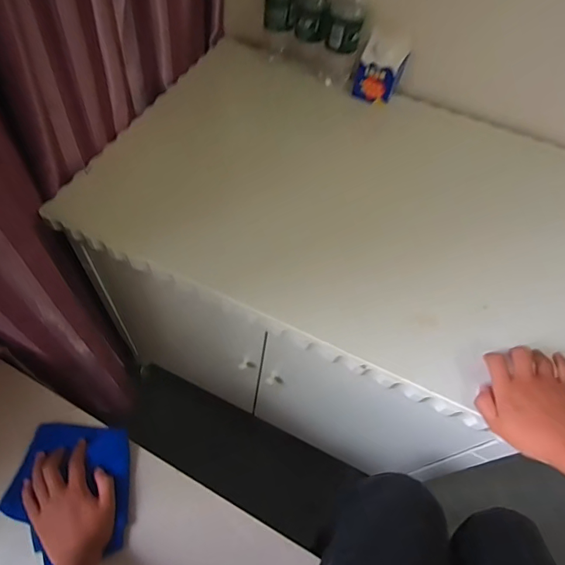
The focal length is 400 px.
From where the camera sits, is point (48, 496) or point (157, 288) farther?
point (157, 288)

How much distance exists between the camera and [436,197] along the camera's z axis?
0.815m

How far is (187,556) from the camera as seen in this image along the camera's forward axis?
0.496 meters

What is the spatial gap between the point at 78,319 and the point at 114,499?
0.292 metres

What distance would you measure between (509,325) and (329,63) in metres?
0.597

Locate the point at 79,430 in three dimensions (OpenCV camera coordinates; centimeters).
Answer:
(-31.4, 23.0, 57.0)

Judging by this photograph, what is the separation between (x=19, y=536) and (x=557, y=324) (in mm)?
878

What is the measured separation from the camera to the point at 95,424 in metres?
0.579

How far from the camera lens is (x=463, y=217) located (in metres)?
0.793

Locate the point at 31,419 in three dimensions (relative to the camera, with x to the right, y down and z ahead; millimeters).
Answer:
(-446, 245, 650)

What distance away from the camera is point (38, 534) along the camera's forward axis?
1.545 ft

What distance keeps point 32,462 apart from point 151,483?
17.3 cm

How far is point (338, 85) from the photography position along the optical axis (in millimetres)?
875

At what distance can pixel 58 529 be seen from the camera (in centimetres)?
46.4

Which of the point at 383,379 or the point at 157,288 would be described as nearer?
the point at 383,379

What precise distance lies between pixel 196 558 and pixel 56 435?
27.2 centimetres

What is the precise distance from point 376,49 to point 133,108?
0.469 m

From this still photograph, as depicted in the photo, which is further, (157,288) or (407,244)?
(407,244)

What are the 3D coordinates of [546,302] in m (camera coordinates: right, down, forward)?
(0.398, 0.037, 0.647)

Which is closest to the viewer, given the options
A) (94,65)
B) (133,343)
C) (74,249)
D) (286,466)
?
(94,65)

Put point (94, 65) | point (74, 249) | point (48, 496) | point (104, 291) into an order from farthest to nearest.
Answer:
1. point (104, 291)
2. point (74, 249)
3. point (94, 65)
4. point (48, 496)

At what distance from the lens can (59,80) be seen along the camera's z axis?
0.576m

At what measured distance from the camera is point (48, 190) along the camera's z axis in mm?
617
